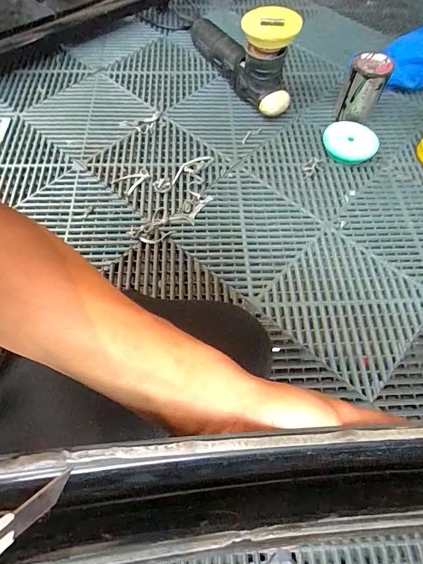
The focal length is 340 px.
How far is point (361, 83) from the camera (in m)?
0.627
